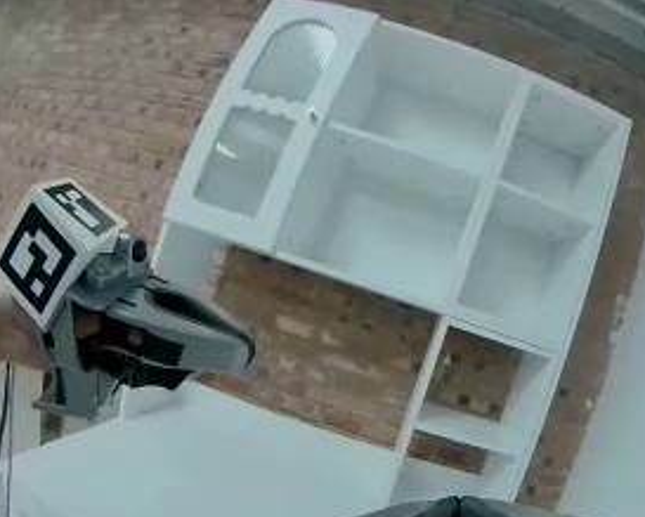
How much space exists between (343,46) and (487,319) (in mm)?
753

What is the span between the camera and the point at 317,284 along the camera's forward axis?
3.727 ft

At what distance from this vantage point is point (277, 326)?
115.1 centimetres

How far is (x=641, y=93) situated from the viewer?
3.165 feet

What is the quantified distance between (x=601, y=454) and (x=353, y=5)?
69.64 inches

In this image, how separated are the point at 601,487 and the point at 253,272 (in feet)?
4.104

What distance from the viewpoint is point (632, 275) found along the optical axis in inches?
34.82

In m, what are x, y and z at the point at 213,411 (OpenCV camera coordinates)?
(-0.345, 0.437, 1.055)

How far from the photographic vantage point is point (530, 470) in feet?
2.880

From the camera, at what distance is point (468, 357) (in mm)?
987

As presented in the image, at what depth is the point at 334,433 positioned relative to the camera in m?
1.050

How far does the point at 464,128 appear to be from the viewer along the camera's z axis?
40.50 inches

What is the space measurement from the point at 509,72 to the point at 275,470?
1.168 m

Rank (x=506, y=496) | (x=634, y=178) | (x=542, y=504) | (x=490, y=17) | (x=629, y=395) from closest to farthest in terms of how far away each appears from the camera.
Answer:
(x=506, y=496)
(x=629, y=395)
(x=542, y=504)
(x=634, y=178)
(x=490, y=17)

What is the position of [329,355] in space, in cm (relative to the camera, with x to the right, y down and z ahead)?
(1.3, 29.3, 109.7)

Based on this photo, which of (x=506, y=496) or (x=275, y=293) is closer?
(x=506, y=496)

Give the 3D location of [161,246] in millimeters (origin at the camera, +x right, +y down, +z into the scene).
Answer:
(-396, -36, 930)

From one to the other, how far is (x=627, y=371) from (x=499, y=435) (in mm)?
473

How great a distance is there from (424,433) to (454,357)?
0.861ft

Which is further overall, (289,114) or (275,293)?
(275,293)

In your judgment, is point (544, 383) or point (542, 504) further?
point (542, 504)

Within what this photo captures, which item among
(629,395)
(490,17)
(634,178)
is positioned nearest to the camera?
(629,395)

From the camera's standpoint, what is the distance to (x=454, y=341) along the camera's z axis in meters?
1.007
